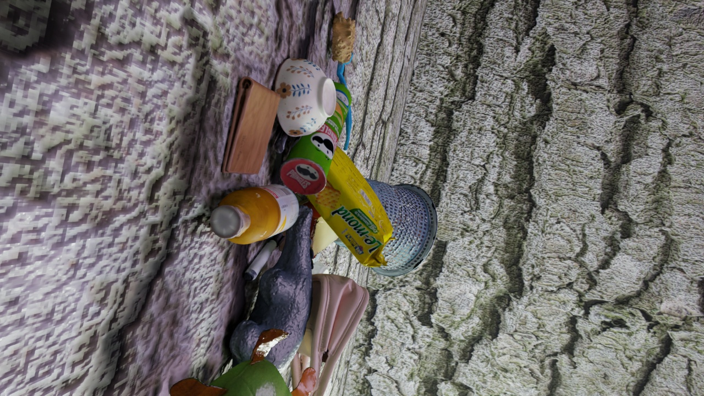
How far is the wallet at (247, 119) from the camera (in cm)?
62.7
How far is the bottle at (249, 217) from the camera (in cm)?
63.1
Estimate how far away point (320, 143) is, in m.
0.797
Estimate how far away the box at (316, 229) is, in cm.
96.0
